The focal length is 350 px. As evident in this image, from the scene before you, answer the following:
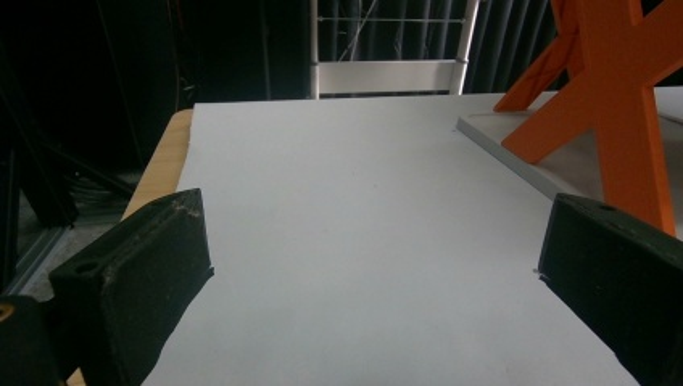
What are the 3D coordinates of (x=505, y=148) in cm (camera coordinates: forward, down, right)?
(28.5, -3.6, 13.3)

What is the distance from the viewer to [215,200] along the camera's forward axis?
0.235 metres

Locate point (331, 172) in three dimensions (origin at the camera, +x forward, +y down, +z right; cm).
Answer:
(26.9, -1.6, -0.8)

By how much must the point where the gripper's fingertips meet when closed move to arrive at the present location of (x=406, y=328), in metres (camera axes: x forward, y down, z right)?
(0.040, 0.052, 0.019)

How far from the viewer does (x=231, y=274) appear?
17.9 centimetres

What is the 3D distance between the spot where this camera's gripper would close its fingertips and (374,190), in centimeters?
13.7

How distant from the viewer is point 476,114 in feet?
1.174

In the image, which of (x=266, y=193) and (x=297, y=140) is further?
(x=297, y=140)

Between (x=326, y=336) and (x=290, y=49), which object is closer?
(x=326, y=336)

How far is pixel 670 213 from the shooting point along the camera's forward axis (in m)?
0.176

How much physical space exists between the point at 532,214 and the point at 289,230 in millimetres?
158

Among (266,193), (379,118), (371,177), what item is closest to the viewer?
(266,193)

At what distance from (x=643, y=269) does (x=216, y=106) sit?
1.292 feet

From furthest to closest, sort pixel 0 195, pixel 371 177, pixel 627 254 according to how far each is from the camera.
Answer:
pixel 0 195 → pixel 371 177 → pixel 627 254

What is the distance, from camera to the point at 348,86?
1.188 meters

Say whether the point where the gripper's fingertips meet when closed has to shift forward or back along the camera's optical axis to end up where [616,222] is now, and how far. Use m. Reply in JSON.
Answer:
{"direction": "back", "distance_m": 0.036}

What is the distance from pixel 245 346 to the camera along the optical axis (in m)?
0.145

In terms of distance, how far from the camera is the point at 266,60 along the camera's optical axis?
113.9 cm

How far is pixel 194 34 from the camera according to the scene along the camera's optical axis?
109.6cm

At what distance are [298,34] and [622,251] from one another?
1204mm

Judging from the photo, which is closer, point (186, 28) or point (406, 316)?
point (406, 316)

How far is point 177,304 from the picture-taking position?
77mm

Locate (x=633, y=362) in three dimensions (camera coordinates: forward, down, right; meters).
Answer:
(0.071, 0.034, 0.059)

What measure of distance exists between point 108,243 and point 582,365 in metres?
0.171

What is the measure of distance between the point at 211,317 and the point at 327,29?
1.315 meters

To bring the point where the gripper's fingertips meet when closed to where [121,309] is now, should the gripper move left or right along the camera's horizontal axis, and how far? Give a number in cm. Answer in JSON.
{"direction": "left", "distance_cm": 4.7}

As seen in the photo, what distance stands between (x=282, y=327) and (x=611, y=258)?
0.404 ft
